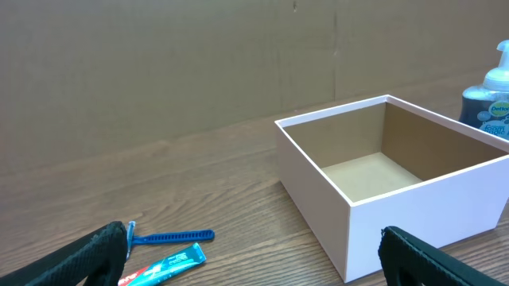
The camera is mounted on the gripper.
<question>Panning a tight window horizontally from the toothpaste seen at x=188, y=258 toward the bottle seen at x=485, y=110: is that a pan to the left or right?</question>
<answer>right</answer>
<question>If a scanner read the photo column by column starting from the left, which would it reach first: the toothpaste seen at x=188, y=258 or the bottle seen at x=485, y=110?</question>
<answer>the toothpaste</answer>
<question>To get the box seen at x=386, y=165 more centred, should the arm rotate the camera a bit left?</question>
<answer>no</answer>
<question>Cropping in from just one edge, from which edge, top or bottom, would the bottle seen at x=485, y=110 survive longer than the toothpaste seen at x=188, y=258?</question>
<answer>bottom</answer>
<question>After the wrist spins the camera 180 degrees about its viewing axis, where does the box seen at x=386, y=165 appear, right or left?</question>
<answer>left</answer>
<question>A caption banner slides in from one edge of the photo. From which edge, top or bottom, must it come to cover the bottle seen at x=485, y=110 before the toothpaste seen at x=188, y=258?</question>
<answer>top</answer>
